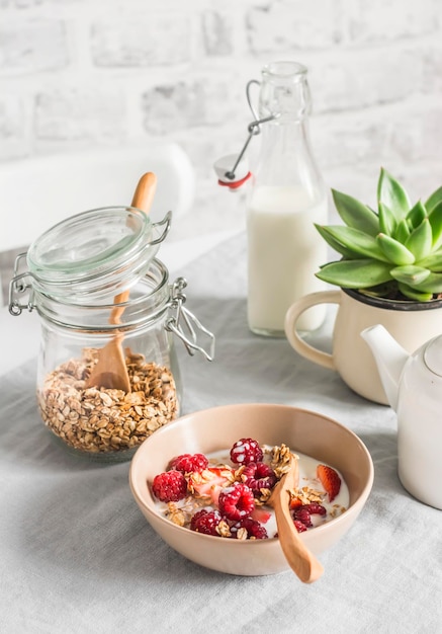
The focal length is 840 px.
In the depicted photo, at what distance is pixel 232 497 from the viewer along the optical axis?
647 mm

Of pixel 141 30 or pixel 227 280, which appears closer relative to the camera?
pixel 227 280

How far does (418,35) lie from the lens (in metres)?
1.80

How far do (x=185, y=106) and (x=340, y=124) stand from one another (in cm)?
37

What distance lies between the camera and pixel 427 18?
1797 millimetres

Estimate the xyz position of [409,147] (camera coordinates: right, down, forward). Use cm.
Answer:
(43, -39, 195)

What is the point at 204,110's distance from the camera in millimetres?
1663

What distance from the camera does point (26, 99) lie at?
1.48 metres

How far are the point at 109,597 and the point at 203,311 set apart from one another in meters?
0.48

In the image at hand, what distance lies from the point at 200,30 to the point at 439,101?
628 mm

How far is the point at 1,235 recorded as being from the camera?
1108 mm

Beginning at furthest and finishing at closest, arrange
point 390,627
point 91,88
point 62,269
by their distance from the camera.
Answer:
point 91,88
point 62,269
point 390,627

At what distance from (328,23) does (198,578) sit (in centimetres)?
134

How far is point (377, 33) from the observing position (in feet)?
5.78

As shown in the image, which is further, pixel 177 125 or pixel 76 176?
pixel 177 125

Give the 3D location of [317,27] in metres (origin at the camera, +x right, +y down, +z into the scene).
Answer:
(0.19, -0.58, 1.69)

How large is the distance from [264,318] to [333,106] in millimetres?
921

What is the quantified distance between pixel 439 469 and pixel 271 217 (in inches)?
14.4

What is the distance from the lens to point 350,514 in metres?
0.62

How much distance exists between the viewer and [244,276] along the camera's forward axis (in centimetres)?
113

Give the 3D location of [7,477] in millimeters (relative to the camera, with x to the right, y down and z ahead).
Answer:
(-196, 147, 776)

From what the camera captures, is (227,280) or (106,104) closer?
(227,280)

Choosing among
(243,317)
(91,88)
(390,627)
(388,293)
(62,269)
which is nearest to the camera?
(390,627)
